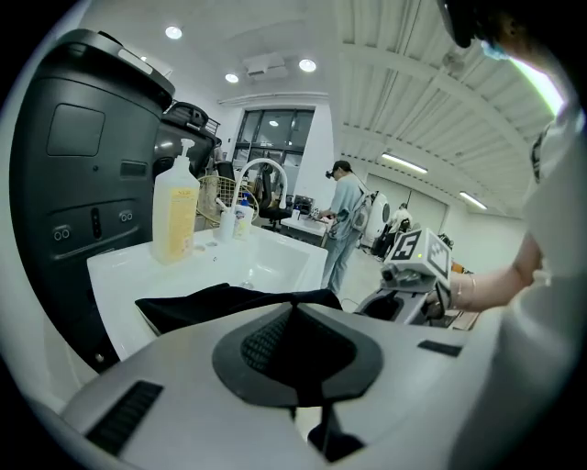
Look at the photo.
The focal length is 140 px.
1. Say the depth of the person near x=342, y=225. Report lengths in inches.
Somewhere near 54.2 inches.
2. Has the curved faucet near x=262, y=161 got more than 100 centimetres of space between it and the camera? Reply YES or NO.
NO.
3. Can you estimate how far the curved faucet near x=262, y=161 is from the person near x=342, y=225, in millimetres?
My estimate is 1103 millimetres.
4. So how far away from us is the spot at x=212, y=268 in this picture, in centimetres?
Approximately 42.9 centimetres.
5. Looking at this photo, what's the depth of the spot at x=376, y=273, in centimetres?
Depth: 252.2 centimetres.
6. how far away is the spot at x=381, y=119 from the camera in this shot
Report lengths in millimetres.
It's 1940 millimetres away.
